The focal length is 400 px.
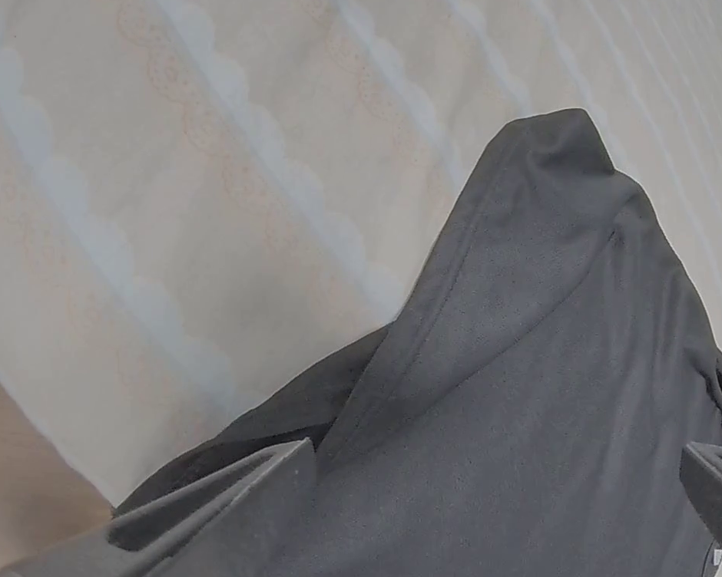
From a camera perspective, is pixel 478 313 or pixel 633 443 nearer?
pixel 478 313

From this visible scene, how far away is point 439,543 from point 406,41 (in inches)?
10.23

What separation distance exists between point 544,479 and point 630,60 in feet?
1.208

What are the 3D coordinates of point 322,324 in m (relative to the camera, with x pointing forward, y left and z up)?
(0.174, 0.017, -0.015)

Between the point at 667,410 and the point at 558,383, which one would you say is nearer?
the point at 558,383

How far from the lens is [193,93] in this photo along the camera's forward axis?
15.6 cm

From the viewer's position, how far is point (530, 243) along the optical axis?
20.5 centimetres

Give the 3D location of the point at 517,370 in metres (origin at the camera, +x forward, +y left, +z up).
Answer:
(0.200, -0.081, -0.046)

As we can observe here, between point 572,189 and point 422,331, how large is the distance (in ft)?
0.429

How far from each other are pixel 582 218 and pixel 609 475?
18.0cm

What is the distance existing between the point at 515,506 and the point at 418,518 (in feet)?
0.198

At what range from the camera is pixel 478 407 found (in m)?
0.192

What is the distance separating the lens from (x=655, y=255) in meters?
0.248

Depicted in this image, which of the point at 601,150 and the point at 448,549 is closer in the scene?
the point at 448,549

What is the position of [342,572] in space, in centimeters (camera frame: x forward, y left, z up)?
(16.6, 1.6, -12.9)

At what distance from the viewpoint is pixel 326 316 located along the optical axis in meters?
0.175

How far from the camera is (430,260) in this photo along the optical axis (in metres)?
0.192

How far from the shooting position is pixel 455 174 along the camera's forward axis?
201mm

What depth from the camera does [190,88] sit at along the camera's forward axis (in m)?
0.156

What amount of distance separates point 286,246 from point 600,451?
22.8cm

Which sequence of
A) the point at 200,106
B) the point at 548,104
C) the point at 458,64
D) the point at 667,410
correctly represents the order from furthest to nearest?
the point at 667,410 → the point at 548,104 → the point at 458,64 → the point at 200,106

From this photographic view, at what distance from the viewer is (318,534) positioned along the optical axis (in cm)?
16.6

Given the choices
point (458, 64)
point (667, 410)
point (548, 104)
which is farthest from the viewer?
point (667, 410)
